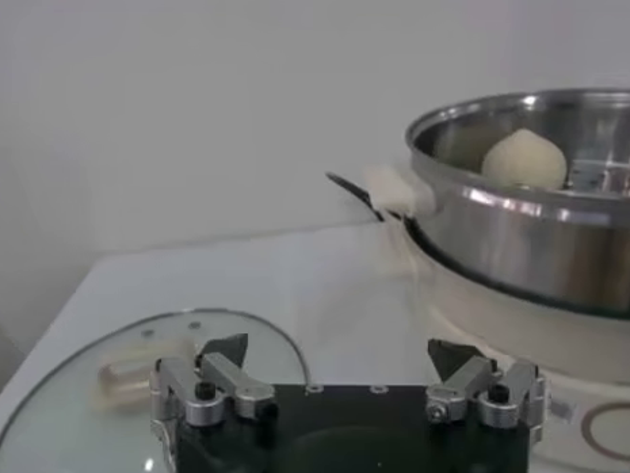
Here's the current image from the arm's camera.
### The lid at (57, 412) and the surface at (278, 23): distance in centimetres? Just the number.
51.1

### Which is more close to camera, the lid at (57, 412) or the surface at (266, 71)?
lid at (57, 412)

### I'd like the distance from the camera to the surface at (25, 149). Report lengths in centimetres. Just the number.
62.3

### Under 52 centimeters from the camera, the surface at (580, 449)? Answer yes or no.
yes

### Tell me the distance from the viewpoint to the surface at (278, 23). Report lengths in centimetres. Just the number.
57.9

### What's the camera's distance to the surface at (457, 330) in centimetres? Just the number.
35.3

